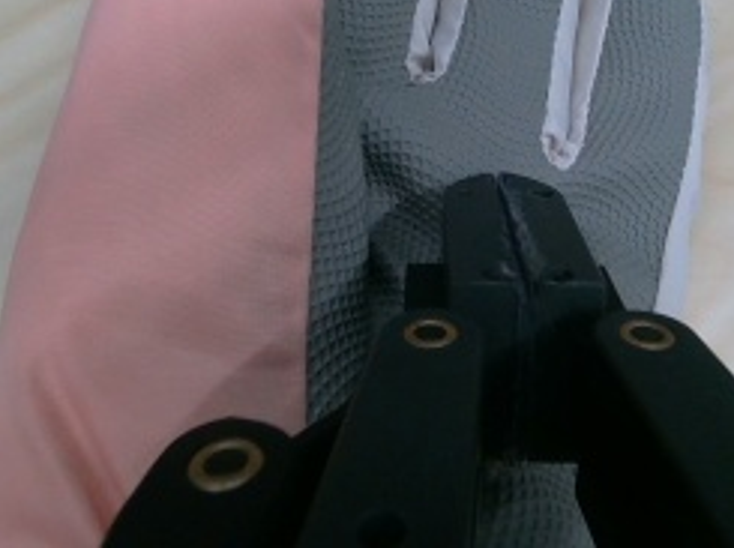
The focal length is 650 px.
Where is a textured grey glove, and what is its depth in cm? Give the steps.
Location: (495, 76)
Edges: (322, 121), (699, 126)
Apparent span = √((699 − 322)² + (126 − 121)²) = 377 px
Real span ≈ 7.1 cm
Distance from the camera = focal length × real span / apparent span = 650 × 7.1 / 377 = 12.2 cm
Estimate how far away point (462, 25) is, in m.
0.131
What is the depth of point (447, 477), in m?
0.053
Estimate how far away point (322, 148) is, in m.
0.111
